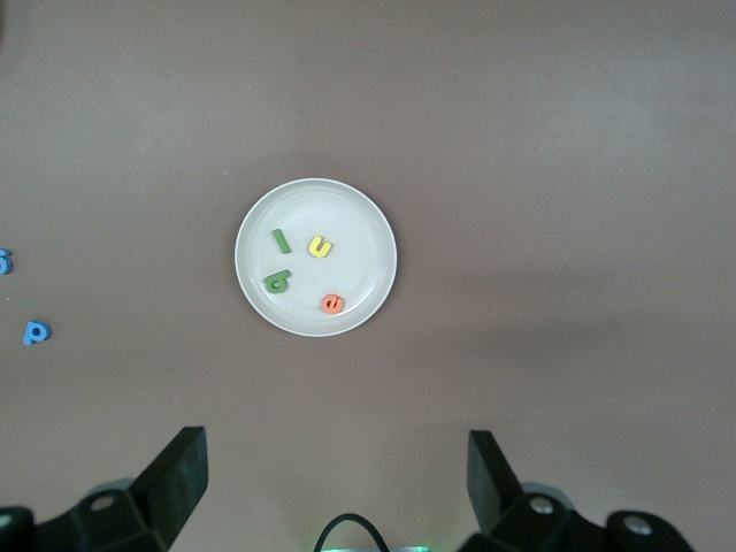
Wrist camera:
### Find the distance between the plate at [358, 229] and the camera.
56.2 cm

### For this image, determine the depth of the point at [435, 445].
63.5 cm

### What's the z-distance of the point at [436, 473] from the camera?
64.5 cm

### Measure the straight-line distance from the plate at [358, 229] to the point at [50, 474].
55.8 cm

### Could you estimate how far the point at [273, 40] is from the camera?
51.9 cm

